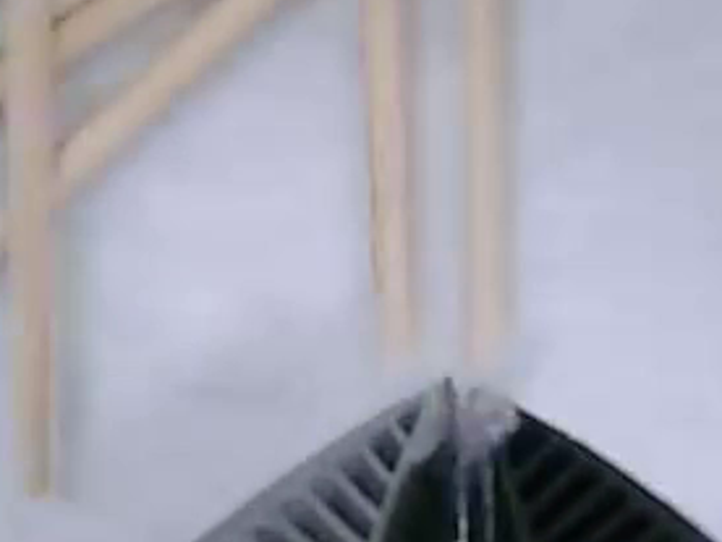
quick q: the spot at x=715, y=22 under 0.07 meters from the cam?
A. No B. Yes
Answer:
A
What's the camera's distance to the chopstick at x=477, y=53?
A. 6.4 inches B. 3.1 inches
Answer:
A
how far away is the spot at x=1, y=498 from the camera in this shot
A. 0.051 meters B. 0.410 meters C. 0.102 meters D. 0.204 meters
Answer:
D
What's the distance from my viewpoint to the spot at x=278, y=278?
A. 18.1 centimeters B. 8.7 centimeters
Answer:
A
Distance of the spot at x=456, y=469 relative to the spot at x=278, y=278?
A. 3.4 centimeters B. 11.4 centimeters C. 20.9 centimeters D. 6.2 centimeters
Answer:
D
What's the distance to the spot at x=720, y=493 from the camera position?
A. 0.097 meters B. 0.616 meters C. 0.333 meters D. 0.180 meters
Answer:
D
